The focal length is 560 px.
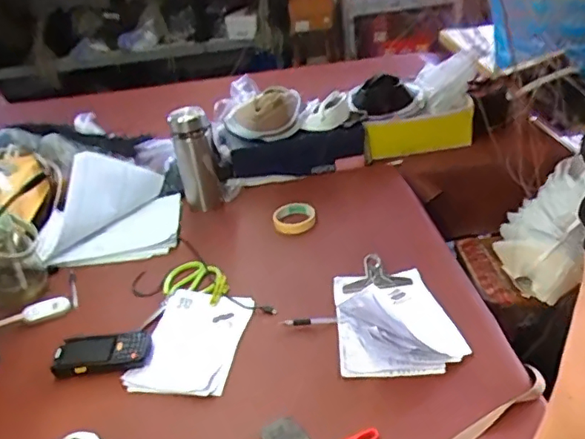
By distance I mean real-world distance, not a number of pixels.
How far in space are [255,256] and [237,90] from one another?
16.66 inches

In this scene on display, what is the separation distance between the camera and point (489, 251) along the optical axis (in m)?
1.228

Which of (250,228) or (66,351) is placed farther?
(250,228)

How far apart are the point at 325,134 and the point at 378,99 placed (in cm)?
15.4

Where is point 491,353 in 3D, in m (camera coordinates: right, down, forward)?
(0.280, 0.188, 0.780)

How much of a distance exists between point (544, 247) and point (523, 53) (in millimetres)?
487

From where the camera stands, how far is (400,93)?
4.156ft

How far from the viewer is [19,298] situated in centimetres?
108.2

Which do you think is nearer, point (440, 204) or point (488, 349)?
point (488, 349)

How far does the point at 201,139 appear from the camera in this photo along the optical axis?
1114 millimetres

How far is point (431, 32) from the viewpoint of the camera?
8.487 ft

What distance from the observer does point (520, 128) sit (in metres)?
1.293

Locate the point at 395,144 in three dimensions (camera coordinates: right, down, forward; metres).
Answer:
(0.240, -0.174, 1.296)

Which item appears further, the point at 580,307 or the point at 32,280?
the point at 32,280

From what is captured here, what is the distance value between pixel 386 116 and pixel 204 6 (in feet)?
4.497

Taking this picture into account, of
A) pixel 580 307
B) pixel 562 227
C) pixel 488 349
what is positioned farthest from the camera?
pixel 562 227

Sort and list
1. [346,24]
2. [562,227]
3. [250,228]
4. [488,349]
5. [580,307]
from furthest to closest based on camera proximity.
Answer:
[346,24]
[250,228]
[562,227]
[488,349]
[580,307]

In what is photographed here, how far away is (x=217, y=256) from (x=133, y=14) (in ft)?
5.287

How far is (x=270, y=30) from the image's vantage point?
7.396 feet

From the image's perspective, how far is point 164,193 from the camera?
1.270 metres

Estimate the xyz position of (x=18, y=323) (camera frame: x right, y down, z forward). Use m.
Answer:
(-0.482, 0.183, 0.978)

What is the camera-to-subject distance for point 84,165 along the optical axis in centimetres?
117.7

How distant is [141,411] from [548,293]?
2.592ft
